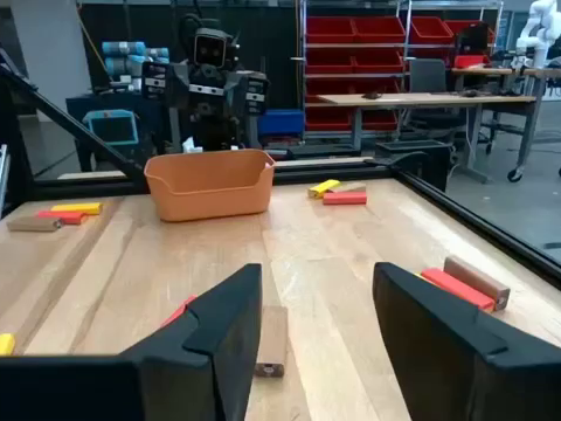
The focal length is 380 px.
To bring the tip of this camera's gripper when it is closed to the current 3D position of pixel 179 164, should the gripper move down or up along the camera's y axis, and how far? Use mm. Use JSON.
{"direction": "up", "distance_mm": 101}

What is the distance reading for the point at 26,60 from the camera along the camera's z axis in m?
4.628

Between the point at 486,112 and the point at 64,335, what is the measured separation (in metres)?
4.437

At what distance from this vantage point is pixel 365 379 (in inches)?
11.56

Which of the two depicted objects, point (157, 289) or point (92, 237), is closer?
point (157, 289)

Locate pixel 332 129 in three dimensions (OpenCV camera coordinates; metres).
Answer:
(0.526, -0.822, 3.841)

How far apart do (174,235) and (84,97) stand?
2328 millimetres

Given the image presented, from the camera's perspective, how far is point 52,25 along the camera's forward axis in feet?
14.925

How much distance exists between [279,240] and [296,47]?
361.0cm

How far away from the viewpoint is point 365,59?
12.386 feet

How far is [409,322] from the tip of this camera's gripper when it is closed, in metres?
0.032

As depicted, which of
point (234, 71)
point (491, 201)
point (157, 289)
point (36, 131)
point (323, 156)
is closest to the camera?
point (157, 289)

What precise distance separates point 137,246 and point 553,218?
2942 mm

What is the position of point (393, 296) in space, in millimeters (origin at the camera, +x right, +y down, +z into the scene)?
(27, 20, 90)

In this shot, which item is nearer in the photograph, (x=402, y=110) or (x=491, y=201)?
(x=491, y=201)

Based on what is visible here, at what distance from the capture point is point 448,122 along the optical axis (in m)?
3.637

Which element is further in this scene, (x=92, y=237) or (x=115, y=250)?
(x=92, y=237)

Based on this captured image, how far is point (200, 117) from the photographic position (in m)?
0.666

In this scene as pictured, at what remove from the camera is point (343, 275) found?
439 millimetres

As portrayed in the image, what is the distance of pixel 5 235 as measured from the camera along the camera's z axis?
560mm

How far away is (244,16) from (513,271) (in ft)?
12.463

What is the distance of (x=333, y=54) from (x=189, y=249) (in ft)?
11.885

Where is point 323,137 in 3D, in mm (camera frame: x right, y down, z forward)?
(431, -739, 3843)

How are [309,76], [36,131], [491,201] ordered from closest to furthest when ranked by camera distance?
[491,201], [309,76], [36,131]

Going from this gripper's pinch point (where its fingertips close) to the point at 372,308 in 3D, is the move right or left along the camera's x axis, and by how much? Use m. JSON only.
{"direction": "right", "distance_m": 0.081}

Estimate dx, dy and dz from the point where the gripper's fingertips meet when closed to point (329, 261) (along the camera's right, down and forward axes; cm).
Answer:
(4.8, 4.4, 36.0)

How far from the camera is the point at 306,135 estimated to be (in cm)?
384.2
